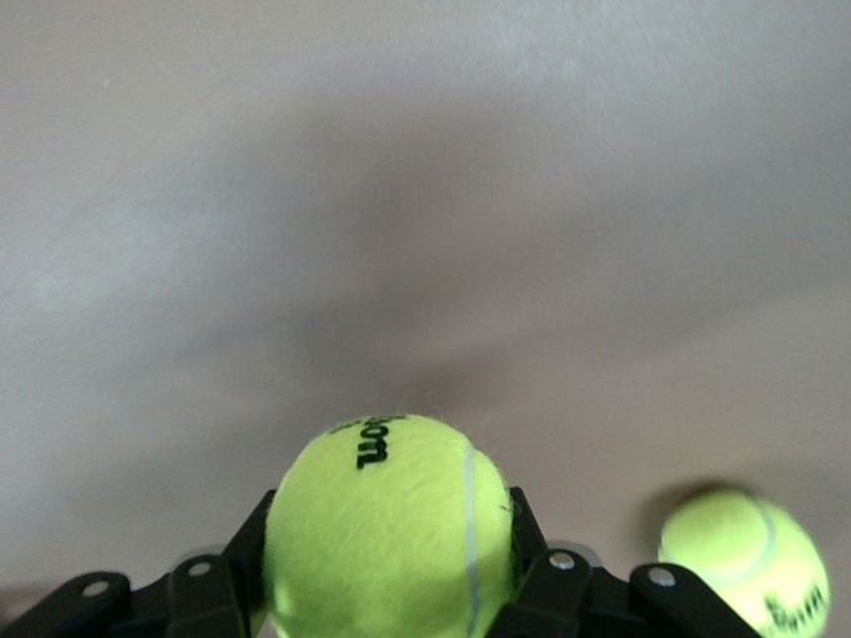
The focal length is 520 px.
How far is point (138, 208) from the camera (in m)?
0.241
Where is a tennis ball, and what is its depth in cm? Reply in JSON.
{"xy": [388, 521], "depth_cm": 11.4}
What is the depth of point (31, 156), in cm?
23.7
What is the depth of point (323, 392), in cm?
27.1
